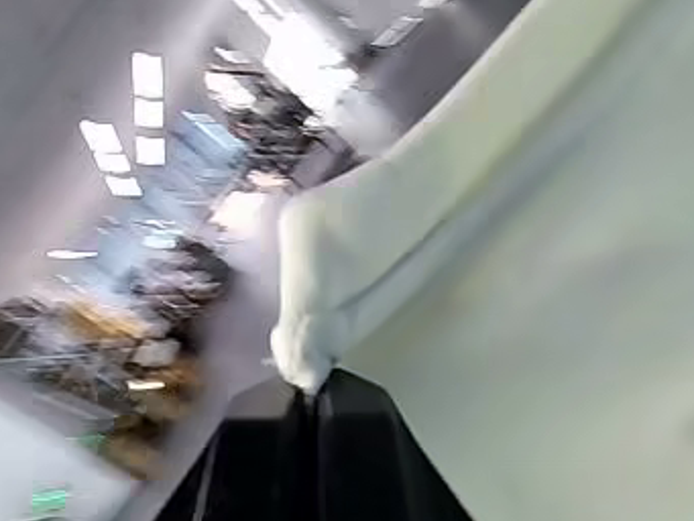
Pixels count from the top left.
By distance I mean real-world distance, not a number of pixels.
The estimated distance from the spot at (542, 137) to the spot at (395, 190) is 30 mm.
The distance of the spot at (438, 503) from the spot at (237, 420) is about 27 mm.
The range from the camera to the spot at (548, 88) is 106 mm.
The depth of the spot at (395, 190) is 95 mm.
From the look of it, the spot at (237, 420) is 73 mm from the camera.
